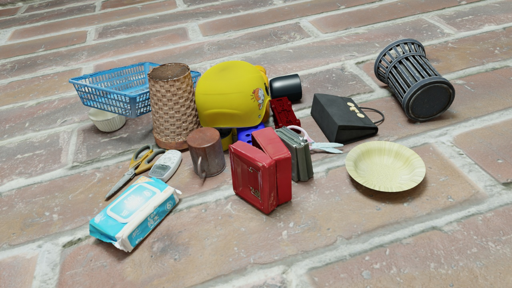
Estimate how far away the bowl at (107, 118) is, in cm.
120.2
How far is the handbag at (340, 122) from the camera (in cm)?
108.5
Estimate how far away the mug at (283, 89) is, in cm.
122.6
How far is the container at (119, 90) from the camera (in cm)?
121.1
